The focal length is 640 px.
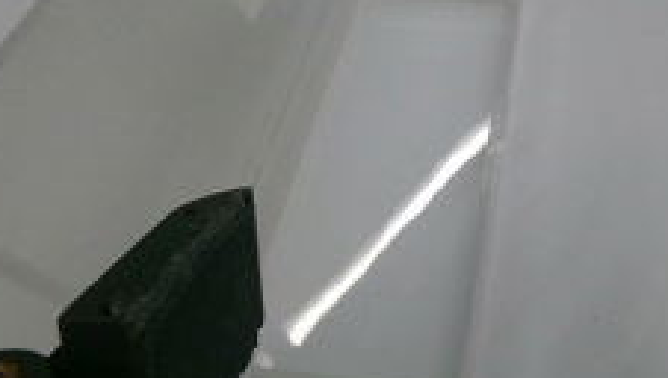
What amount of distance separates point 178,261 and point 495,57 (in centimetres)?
18.8

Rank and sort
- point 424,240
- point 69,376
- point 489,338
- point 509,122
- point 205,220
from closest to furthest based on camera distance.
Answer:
point 69,376, point 205,220, point 489,338, point 424,240, point 509,122

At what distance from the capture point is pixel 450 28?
253 mm

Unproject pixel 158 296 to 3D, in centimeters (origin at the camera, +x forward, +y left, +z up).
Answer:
(7.2, 1.8, -1.2)

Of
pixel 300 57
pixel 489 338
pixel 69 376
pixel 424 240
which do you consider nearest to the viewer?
pixel 69 376

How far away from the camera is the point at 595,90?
219 millimetres

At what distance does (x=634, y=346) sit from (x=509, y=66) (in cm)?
11.5

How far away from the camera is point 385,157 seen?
22.0 cm

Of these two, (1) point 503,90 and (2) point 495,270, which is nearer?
(2) point 495,270

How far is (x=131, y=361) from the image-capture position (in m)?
0.07

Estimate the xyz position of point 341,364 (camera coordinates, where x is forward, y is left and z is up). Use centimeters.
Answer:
(18.1, -0.3, -4.9)

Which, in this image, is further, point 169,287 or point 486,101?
point 486,101

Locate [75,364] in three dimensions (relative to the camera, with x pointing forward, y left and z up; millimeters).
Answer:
(70, 26, -18)

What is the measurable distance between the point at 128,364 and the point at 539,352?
0.426ft

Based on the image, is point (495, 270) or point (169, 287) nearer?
point (169, 287)

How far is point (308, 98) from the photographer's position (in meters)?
0.24

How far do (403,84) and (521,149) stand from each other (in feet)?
0.18

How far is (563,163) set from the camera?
203mm

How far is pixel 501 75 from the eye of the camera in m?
0.23

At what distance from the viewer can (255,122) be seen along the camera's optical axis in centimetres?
23.1

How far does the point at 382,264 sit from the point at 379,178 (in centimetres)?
3.3

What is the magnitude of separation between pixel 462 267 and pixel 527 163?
0.145ft

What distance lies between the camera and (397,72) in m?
0.24
